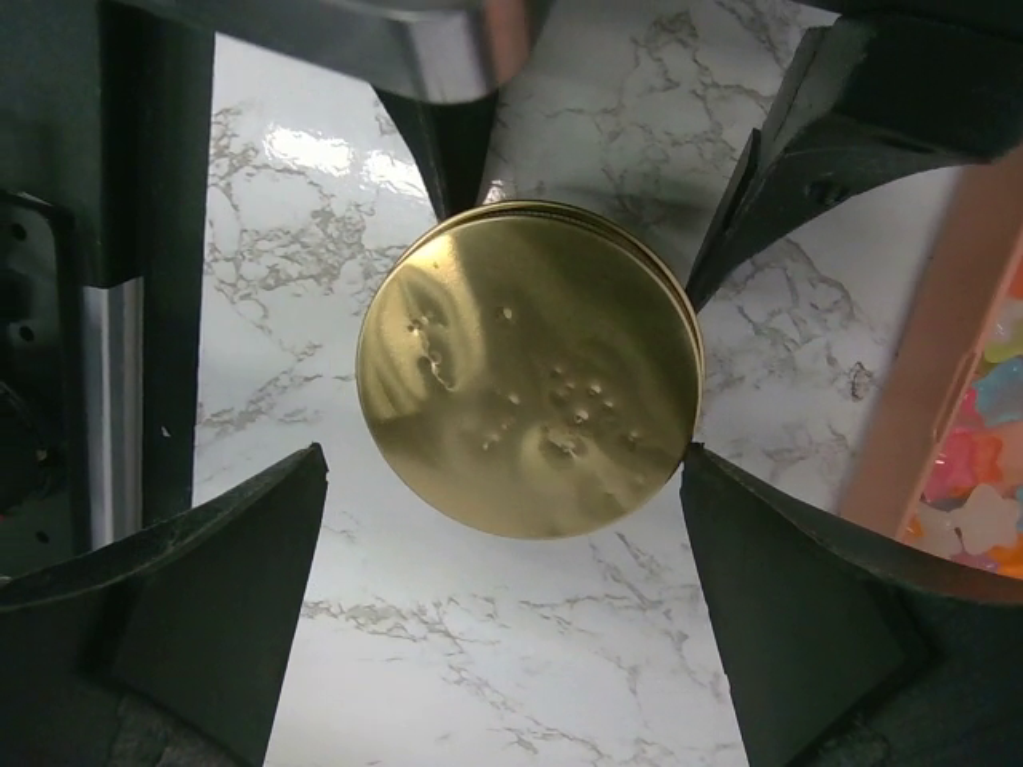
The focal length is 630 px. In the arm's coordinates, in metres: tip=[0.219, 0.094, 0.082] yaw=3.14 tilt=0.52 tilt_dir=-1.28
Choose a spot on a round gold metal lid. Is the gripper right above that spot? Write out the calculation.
Round gold metal lid: at (531, 363)
Where the gripper would land: (503, 463)
Offset right in the image ≈ 0.007 m
Offset up in the image ≈ 0.026 m
Image right, in the arm's axes = (cos(yaw), sin(yaw)) = (cos(3.14), sin(3.14)) = (-1.000, 0.002)
Image up, in the arm's axes = (-sin(yaw), cos(yaw)) = (-0.002, -1.000)
Move = offset right · image right + offset up · image up = 0.007 · (-1.000, 0.002) + 0.026 · (-0.002, -1.000) = (-0.007, -0.026) m
New position = tip + move = (0.219, 0.094) + (-0.007, -0.026) = (0.212, 0.068) m
Distance to move = √((-0.007)² + (-0.026)²) = 0.027 m
Lined up (within 0.02 m)? 0.027 ≥ 0.02, so no
